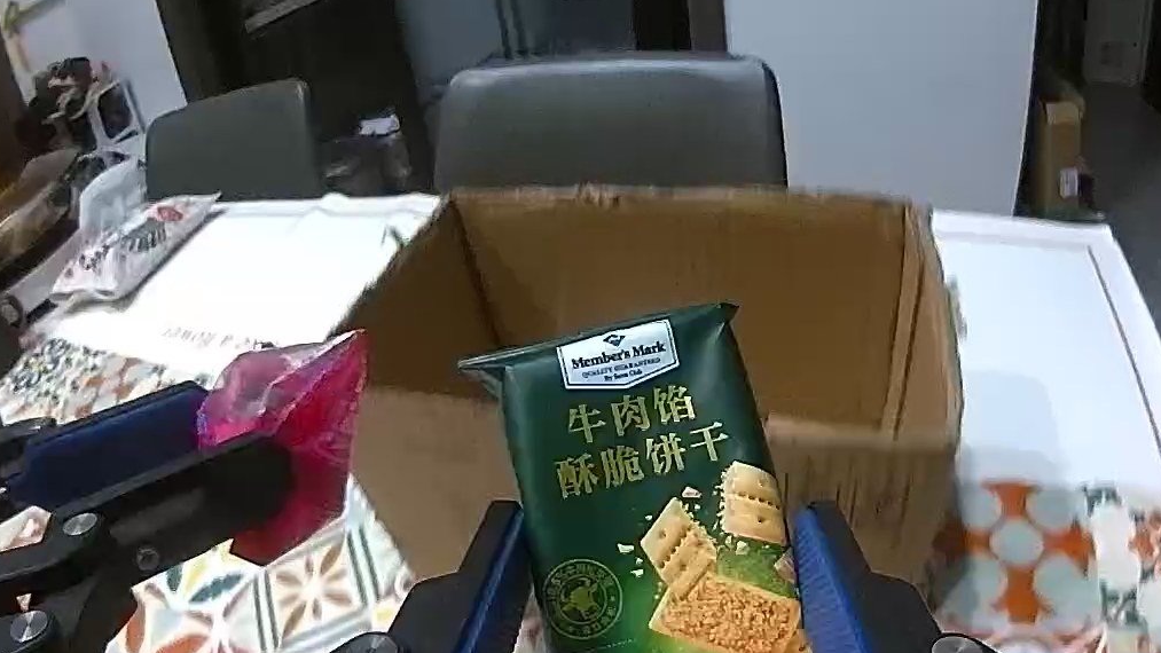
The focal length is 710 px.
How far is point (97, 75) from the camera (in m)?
1.60
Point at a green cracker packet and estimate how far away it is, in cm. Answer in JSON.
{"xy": [654, 518], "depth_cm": 11.1}
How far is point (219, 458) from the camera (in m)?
0.11
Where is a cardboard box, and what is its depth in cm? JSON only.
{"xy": [833, 280], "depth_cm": 32.9}
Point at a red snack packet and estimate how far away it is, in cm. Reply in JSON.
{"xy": [298, 394], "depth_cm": 13.4}
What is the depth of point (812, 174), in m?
1.42
